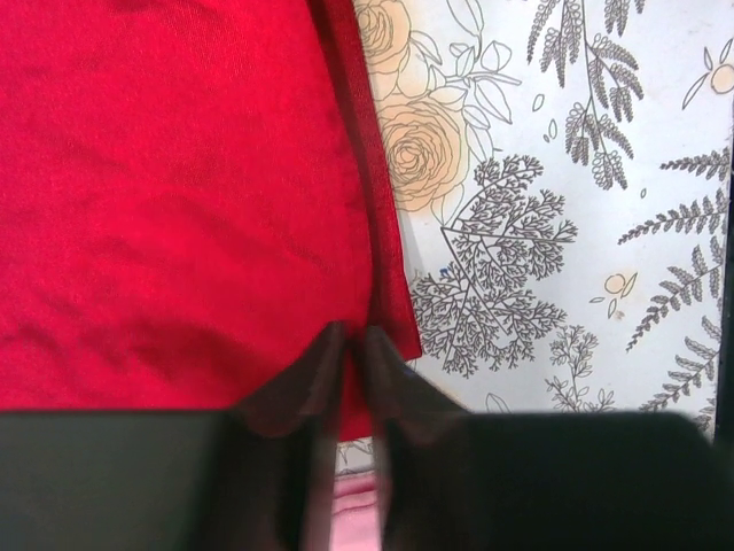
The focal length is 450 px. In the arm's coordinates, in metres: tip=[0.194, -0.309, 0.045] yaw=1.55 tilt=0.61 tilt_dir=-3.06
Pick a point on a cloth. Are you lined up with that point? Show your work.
Cloth: at (197, 217)
Spot straight below the gripper: (357, 316)
Offset right in the picture ≈ -0.058 m
Offset up in the picture ≈ 0.035 m
Picture right, in the arm's axes = (cos(yaw), sin(yaw)) = (cos(1.55), sin(1.55)) = (0.021, 1.000)
Picture up, in the arm's axes = (-sin(yaw), cos(yaw)) = (-1.000, 0.021)
Move = offset right × picture right + offset up × picture up = -0.058 × (0.021, 1.000) + 0.035 × (-1.000, 0.021) = (-0.036, -0.057) m
Target = tip + move = (0.194, -0.309) + (-0.036, -0.057) = (0.158, -0.366) m
Distance to move = √((-0.036)² + (-0.057)²) = 0.067 m
Lined up (within 0.02 m)? 0.067 ≥ 0.02, so no
